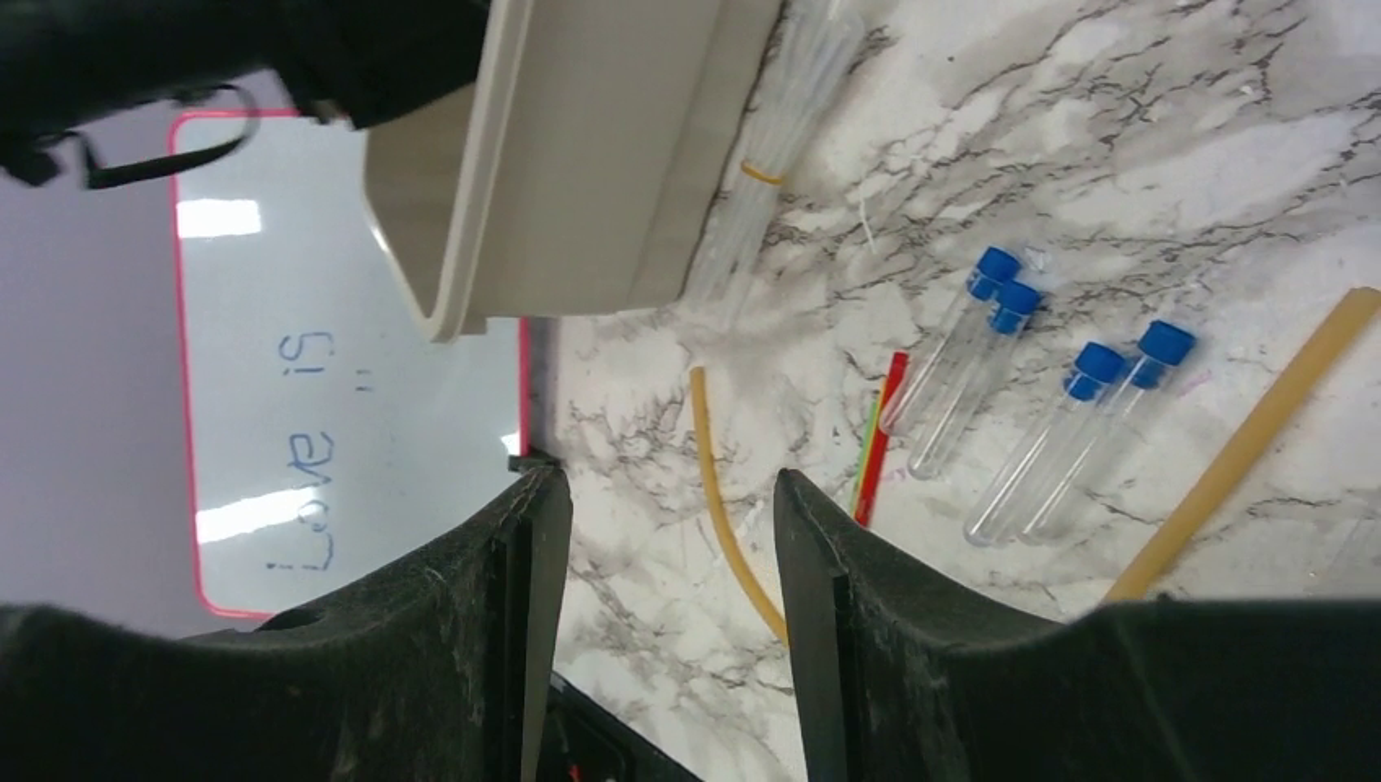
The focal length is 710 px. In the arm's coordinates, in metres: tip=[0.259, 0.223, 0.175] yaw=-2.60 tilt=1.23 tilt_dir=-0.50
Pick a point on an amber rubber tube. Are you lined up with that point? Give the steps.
Amber rubber tube: at (1344, 325)
Going straight down, the gripper lands at: (1062, 467)
Gap right in the image ≈ 0.076 m
Gap up in the image ≈ 0.037 m
Image right, in the arm's axes = (cos(yaw), sin(yaw)) = (cos(-2.60), sin(-2.60)) = (-0.857, -0.516)
Image up, in the arm's axes = (-sin(yaw), cos(yaw)) = (0.516, -0.857)
Move = gap right × image right + gap up × image up = 0.076 × (-0.857, -0.516) + 0.037 × (0.516, -0.857) = (-0.046, -0.071) m
New position = tip + move = (0.259, 0.223) + (-0.046, -0.071) = (0.213, 0.152) m
Length of the move = √((-0.046)² + (-0.071)²) = 0.085 m
Lined up (within 0.02 m)? 0.085 ≥ 0.02, so no
